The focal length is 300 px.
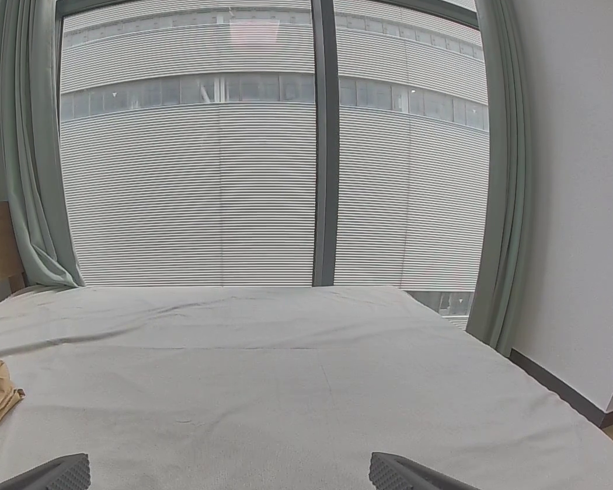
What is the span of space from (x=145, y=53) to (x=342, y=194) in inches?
48.73

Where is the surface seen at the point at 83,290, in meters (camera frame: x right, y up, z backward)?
(-1.061, -0.184, -1.187)

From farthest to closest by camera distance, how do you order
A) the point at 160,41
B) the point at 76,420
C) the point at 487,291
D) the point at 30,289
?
the point at 487,291, the point at 160,41, the point at 30,289, the point at 76,420

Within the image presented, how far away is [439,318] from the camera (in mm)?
1134

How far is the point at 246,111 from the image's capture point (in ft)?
4.85

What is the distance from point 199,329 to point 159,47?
144.1 cm

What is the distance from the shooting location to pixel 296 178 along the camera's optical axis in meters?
1.57

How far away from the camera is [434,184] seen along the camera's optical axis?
1637 millimetres

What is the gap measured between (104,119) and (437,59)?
5.930 feet

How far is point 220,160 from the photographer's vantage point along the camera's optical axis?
4.792 feet

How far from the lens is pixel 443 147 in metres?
1.63

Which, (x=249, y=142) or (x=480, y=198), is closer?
(x=249, y=142)

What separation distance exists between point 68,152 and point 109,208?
38.5 centimetres

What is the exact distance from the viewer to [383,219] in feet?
5.23

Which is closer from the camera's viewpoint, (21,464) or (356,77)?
(21,464)

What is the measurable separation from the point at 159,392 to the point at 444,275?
5.291ft

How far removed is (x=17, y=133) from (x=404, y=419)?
184.7 cm

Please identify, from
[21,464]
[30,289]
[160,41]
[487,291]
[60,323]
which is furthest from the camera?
[487,291]

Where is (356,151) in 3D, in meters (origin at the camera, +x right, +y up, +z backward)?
(0.254, 0.459, -1.533)

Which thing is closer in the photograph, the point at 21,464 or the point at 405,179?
the point at 21,464

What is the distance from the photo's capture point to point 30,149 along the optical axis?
1068 millimetres

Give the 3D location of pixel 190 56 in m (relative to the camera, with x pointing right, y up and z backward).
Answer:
(-0.529, 0.990, -1.381)

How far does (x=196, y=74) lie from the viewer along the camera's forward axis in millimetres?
1396
